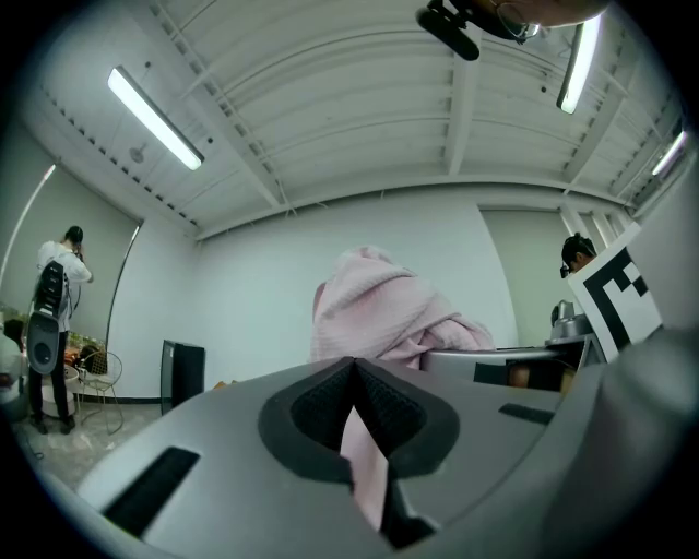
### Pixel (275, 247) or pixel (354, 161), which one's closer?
pixel (354, 161)

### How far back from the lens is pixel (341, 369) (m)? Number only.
0.09

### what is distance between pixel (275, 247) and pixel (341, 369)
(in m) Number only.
2.02

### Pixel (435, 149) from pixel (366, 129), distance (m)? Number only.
0.74

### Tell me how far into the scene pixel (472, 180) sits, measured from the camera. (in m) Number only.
1.44

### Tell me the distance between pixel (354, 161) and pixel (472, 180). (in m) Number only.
1.33

